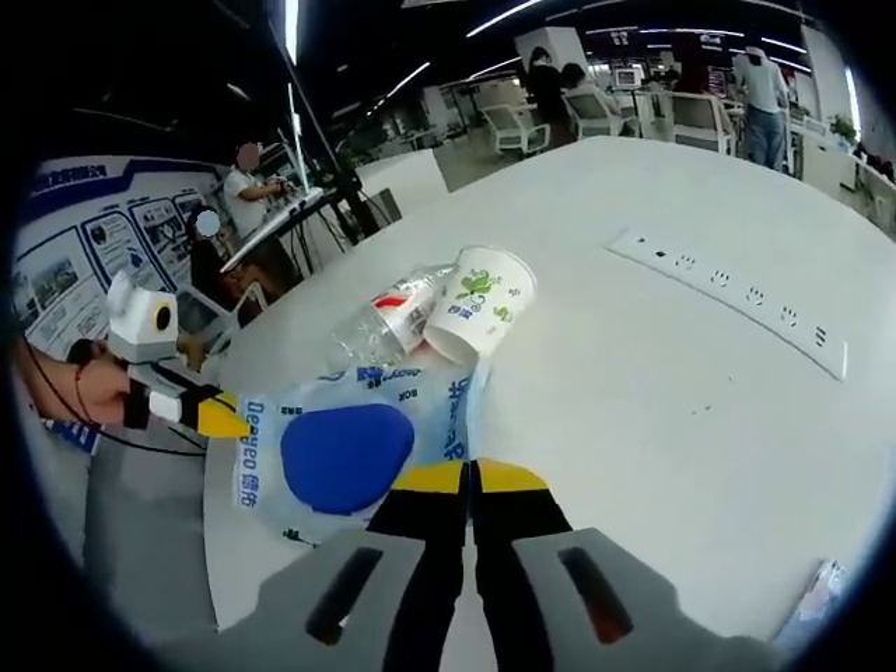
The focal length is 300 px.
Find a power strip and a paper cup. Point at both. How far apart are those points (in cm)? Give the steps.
Power strip: at (710, 286), depth ≈ 19.6 cm
Paper cup: at (490, 290), depth ≈ 21.2 cm
Difference across the image ≈ 20.5 cm
Depth difference = 21.2 - 19.6 = 1.6 cm
Straight-line distance = √(difference across the image² + depth difference²) = √(20.5² + 1.6²) = 20.6 cm
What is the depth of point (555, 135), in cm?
244.7
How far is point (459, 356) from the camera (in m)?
0.227
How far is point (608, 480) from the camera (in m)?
0.135
